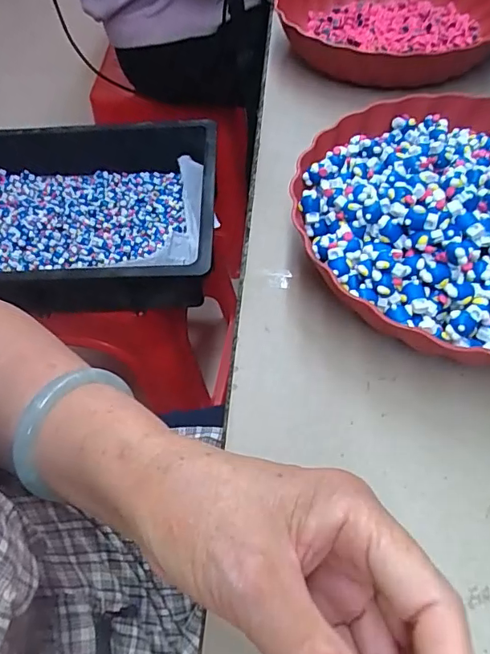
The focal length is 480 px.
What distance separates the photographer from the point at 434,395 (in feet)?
0.95

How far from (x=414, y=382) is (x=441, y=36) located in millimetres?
460

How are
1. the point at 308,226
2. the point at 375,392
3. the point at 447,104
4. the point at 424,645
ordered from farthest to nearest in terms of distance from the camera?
1. the point at 447,104
2. the point at 308,226
3. the point at 375,392
4. the point at 424,645

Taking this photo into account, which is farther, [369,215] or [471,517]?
[369,215]

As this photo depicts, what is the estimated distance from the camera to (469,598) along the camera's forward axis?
0.23 metres

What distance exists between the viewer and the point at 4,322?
296mm

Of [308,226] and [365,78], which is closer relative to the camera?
[308,226]

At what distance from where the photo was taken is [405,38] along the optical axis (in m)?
0.55

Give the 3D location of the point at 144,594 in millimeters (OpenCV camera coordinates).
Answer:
(-74, 196, 362)

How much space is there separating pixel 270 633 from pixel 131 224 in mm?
659

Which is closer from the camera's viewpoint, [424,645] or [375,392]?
[424,645]

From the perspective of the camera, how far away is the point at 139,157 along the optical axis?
810 mm

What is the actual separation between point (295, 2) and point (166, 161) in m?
0.30

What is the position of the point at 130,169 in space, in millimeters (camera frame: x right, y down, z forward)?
(-195, -270, 826)

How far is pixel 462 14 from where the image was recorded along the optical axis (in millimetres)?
559

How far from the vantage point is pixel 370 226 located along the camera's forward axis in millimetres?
316

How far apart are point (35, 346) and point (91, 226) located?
19.31 inches

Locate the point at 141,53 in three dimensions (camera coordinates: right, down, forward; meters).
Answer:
(-0.206, -0.547, 0.962)

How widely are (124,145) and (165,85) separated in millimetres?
320

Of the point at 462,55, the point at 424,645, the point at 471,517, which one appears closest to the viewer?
the point at 424,645

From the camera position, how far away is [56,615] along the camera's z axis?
0.29 metres

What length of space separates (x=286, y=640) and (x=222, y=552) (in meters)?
0.03

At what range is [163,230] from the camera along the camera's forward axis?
0.72 m
